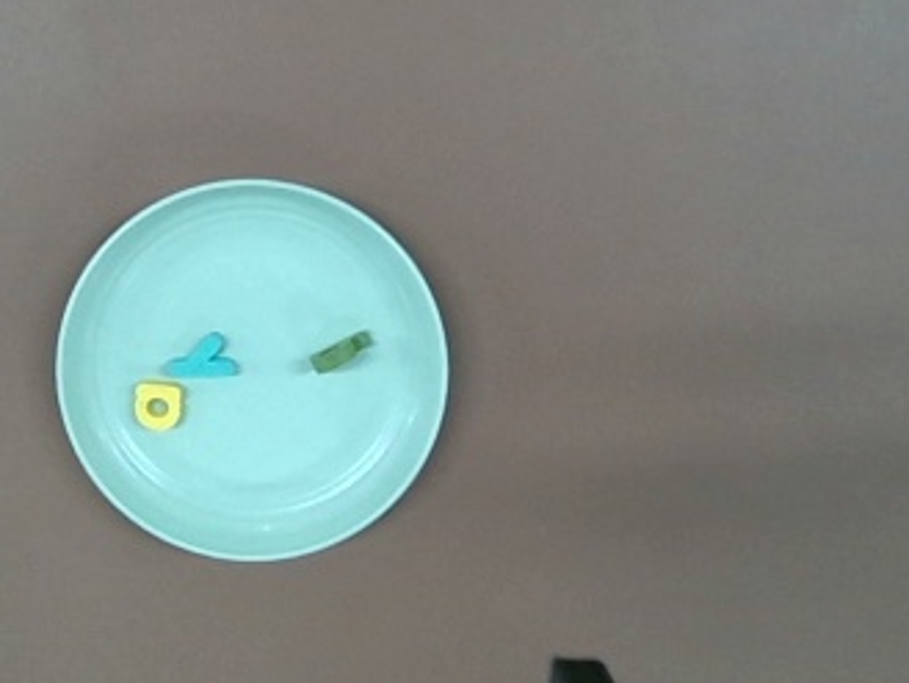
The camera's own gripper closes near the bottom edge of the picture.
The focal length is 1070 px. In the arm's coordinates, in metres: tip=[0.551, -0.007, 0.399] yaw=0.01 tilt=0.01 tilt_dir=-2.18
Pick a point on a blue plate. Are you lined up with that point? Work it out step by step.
Blue plate: at (285, 454)
Where the gripper would land: (291, 310)
Offset right in the image ~ -0.004 m
Offset up in the image ~ -0.078 m
Image right, in the arm's axes = (cos(yaw), sin(yaw)) = (cos(0.01), sin(0.01)) = (1.000, 0.010)
Image up, in the arm's axes = (-sin(yaw), cos(yaw)) = (-0.010, 1.000)
Move = offset right * image right + offset up * image up = -0.004 * (1.000, 0.010) + (-0.078) * (-0.010, 1.000) = (-0.003, -0.078) m
Goal = tip + move = (0.551, -0.007) + (-0.003, -0.078) = (0.548, -0.085) m
Distance to move = sqrt((-0.003)**2 + (-0.078)**2) = 0.078 m
Lined up (within 0.02 m)? 0.078 >= 0.02, so no
